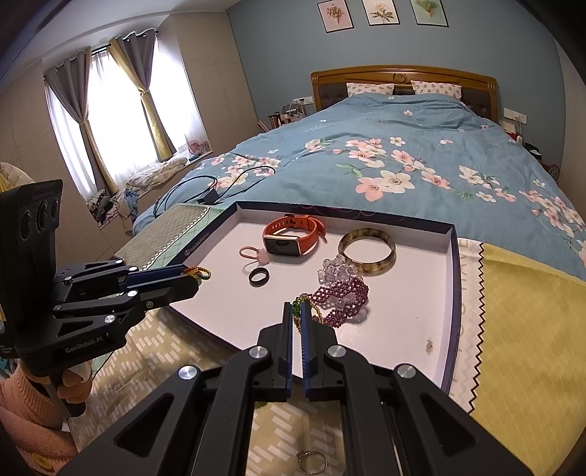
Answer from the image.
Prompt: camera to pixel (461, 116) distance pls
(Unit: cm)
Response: 99.3 cm

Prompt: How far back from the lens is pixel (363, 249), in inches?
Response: 9.4 in

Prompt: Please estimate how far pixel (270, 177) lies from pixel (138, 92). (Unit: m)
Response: 2.443 m

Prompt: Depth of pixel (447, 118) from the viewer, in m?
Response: 1.023 m

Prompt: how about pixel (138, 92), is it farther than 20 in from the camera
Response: Yes

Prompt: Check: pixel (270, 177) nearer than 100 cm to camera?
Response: Yes

